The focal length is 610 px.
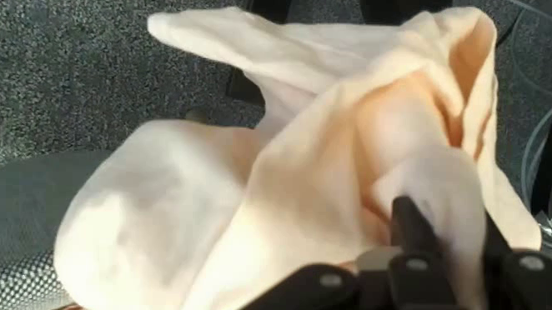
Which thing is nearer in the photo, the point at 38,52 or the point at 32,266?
the point at 32,266

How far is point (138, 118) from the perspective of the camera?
1.024 meters

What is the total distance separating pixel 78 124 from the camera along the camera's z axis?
3.253 ft

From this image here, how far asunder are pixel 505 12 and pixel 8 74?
37.55 inches

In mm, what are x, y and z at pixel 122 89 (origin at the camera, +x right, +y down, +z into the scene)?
(-245, -105, 1005)

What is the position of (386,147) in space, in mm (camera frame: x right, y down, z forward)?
(31, -2, 170)

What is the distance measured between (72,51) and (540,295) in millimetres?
948

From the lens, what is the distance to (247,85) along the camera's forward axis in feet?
3.373

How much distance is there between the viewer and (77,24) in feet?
3.163

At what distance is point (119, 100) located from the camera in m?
1.008

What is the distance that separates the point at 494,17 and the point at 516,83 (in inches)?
6.71

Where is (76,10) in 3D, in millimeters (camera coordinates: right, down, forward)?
(-301, -220, 959)

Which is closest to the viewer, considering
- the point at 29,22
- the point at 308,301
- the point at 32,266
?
the point at 308,301

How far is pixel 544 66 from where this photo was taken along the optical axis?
1345 millimetres

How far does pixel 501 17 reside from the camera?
4.141 feet

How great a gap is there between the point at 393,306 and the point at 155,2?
0.953 metres

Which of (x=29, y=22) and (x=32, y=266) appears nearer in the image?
(x=32, y=266)

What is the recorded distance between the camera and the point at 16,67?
94.6cm

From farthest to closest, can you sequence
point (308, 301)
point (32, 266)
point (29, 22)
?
point (29, 22), point (32, 266), point (308, 301)

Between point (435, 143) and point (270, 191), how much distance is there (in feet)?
0.154

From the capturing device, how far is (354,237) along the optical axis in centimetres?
16.3

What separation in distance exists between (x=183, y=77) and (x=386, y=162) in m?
0.897

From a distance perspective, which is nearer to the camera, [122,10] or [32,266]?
[32,266]
